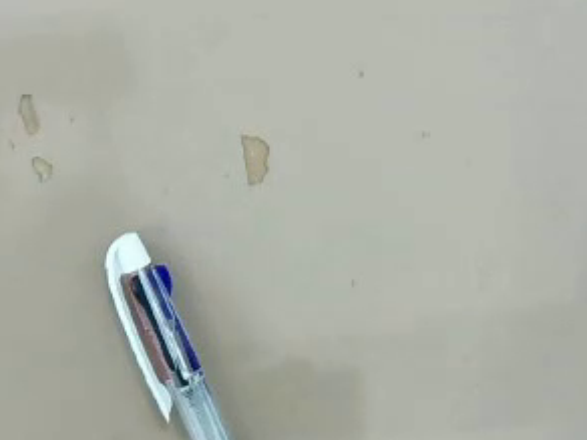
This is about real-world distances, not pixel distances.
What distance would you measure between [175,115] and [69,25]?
35mm

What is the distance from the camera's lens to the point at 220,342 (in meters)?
0.188

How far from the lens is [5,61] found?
6.60 inches

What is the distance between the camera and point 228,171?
0.185 m

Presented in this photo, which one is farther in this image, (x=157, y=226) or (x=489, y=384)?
(x=489, y=384)

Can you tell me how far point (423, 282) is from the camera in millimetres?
201

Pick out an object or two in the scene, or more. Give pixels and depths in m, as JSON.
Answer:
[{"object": "pen", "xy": [198, 432], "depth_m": 0.183}]

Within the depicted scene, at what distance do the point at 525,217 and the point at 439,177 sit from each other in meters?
0.031

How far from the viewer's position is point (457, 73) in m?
0.197

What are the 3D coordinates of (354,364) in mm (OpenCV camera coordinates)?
(18, 39, 199)

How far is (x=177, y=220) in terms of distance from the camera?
0.598 ft

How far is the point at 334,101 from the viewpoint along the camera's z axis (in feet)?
0.622

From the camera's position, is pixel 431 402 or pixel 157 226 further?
pixel 431 402

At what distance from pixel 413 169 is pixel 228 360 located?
0.071 m

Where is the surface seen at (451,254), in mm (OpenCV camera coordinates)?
(45, 9, 202)

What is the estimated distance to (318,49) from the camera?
0.187 meters

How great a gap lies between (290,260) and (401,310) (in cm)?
3.5
